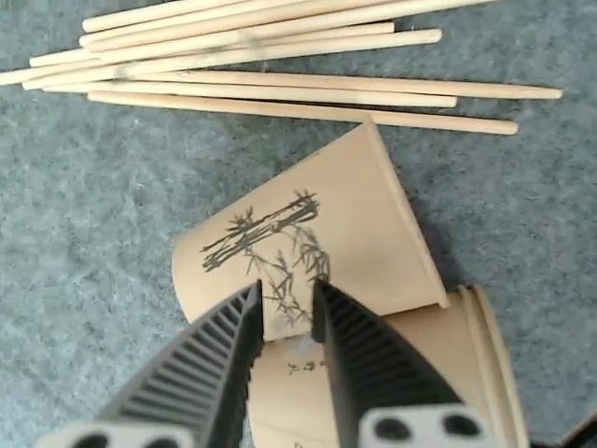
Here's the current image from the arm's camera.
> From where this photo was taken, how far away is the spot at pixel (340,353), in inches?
~3.8 inches.
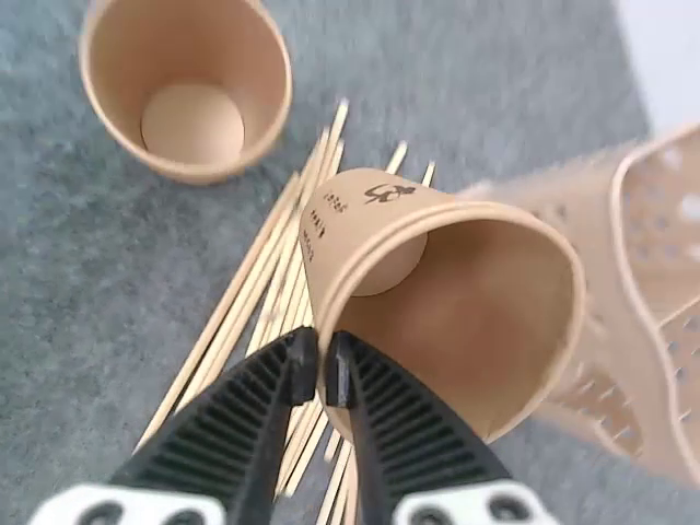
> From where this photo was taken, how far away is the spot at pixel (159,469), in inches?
~3.3 inches.
